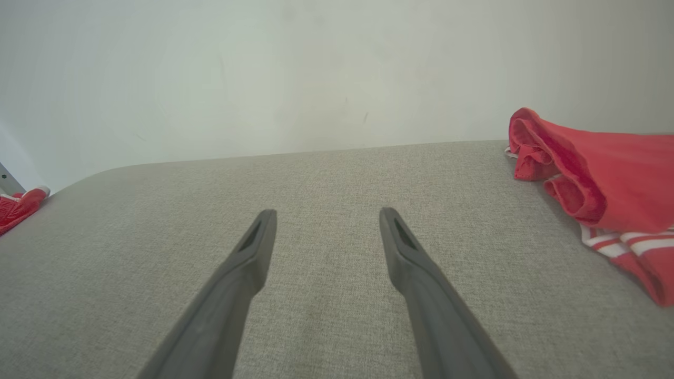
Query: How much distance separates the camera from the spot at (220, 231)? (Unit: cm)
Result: Roughly 22.8 centimetres.
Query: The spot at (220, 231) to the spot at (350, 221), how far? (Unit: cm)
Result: Roughly 11.6 centimetres.
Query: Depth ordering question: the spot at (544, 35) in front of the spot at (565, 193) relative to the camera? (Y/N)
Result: N.
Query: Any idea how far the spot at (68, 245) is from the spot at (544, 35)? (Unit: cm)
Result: Roughly 65.7 centimetres.
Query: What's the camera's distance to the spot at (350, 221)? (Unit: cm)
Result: Roughly 21.3 centimetres.
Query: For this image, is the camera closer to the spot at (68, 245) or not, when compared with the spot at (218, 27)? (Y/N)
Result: Y.
